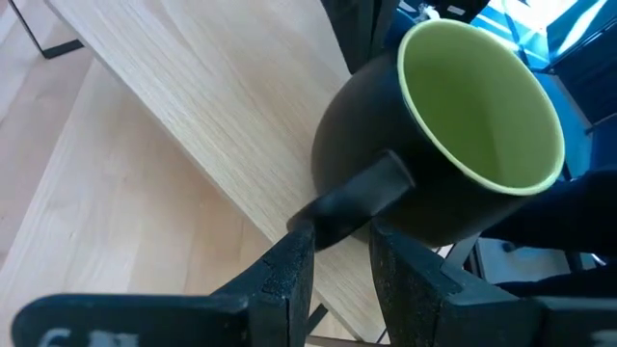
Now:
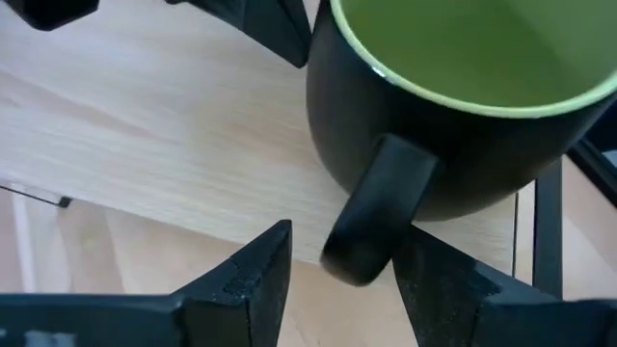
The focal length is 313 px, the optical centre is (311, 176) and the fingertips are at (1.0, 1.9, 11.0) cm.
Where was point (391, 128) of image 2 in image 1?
[395, 148]
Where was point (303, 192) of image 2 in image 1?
[279, 168]
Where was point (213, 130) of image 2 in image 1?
[238, 76]
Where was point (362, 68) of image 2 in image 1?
[395, 100]
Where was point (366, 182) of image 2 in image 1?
[357, 179]
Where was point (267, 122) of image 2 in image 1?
[282, 105]
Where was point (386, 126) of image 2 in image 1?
[391, 145]
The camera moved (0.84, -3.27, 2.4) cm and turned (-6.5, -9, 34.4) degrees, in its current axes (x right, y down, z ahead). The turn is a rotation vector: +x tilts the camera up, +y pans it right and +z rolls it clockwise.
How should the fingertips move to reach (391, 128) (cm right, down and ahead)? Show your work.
Same point in image 1: (395, 148)
Lens distortion: small
Without the rotation = (395, 148) rotated by (6.5, 9, -34.4) degrees = (406, 50)
Parallax in y = 50 − 128 = -78 px
Pixels from centre = 50 − 176 = -126 px
Depth = (focal length × move down − pixels from centre × move ahead) ÷ parallax = (313 × (-3.27) − (-126) × 2.4) ÷ (-78) = (-1023.51 − (-302.4)) ÷ (-78) = -721.11 ÷ (-78) = 9.2 cm
Right of the camera = (x − centre x) × depth ÷ focal length = (391 − 311) × 9.2 ÷ 313 = 2.4 cm
Down from the camera = (y − centre y) × depth ÷ focal length = (128 − 176) × 9.2 ÷ 313 = -1.4 cm
From the fingertips = (right, down, depth) − fingertips = (2.4, -1.4, 9.2) − (1.0, 1.9, 11.0) = (1.4, -3.3, -1.8) cm
Between the fingers? no
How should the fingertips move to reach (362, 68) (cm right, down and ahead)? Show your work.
Same point in image 1: (395, 100)
Lens distortion: small
Without the rotation = (395, 100) rotated by (6.5, 9, -34.4) degrees = (377, 6)
Parallax in y = 6 − 68 = -62 px
Pixels from centre = 6 − 176 = -170 px
Depth = (focal length × move down − pixels from centre × move ahead) ÷ parallax = (313 × (-3.27) − (-170) × 2.4) ÷ (-62) = (-1023.51 − (-408)) ÷ (-62) = -615.51 ÷ (-62) = 9.9 cm
Right of the camera = (x − centre x) × depth ÷ focal length = (362 − 311) × 9.9 ÷ 313 = 1.6 cm
Down from the camera = (y − centre y) × depth ÷ focal length = (68 − 176) × 9.9 ÷ 313 = -3.4 cm
From the fingertips = (right, down, depth) − fingertips = (1.6, -3.4, 9.9) − (1.0, 1.9, 11.0) = (0.6, -5.3, -1.1) cm
Between the fingers? no
